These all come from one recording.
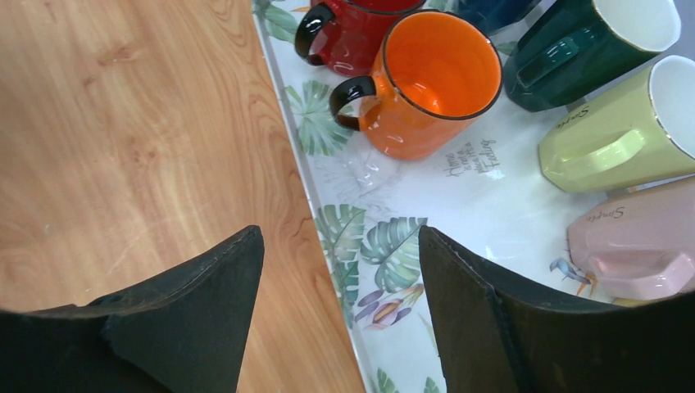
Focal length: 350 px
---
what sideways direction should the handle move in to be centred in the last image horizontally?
Left

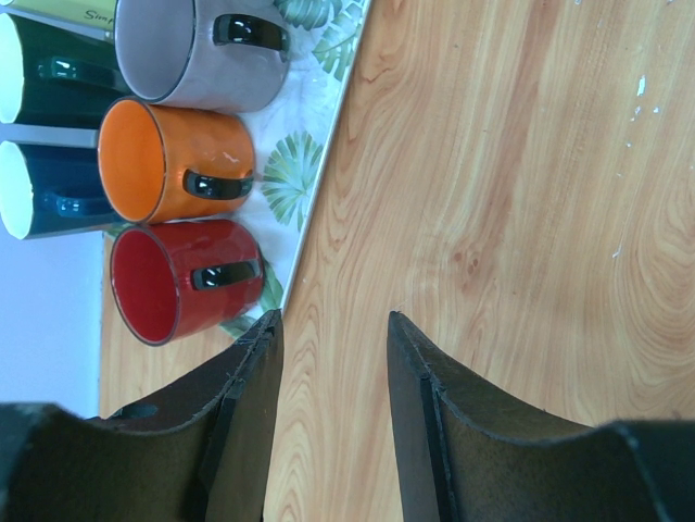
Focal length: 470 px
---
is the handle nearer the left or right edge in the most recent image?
Left

